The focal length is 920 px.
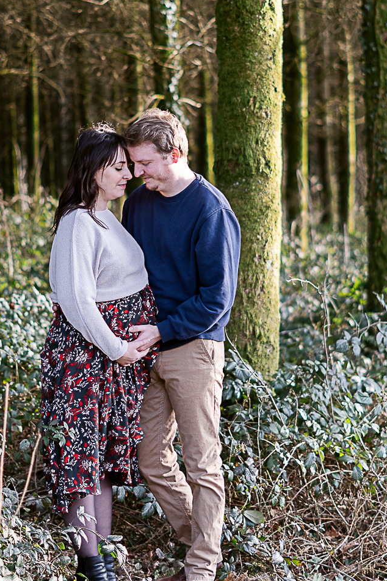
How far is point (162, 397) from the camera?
15.7ft

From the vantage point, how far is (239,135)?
5.67 meters

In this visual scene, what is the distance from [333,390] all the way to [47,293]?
446 centimetres

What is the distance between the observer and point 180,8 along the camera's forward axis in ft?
42.0

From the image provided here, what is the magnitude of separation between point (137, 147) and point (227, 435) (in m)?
1.86

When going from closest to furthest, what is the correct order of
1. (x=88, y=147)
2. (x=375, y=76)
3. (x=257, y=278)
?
1. (x=88, y=147)
2. (x=257, y=278)
3. (x=375, y=76)

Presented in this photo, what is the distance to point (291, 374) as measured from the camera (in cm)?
580

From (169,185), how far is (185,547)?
199 cm

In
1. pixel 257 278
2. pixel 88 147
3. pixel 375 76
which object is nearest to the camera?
pixel 88 147

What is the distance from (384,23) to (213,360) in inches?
159

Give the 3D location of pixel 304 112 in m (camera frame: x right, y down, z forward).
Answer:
(1.86, -2.97, 15.23)

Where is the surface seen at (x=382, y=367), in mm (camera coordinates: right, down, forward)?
(1291, 523, 6308)

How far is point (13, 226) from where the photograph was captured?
1522 cm

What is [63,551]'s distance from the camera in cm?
460

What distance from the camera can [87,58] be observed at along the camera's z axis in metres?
15.6

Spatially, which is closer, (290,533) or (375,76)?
(290,533)

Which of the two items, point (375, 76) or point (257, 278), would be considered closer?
point (257, 278)

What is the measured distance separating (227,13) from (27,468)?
3.01 meters

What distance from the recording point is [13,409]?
567cm

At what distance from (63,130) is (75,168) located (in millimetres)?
22442

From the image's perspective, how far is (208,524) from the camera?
15.4 feet

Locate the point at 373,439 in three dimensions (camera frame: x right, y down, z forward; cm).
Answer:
(107, 88, 551)

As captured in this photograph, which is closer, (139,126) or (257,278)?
(139,126)
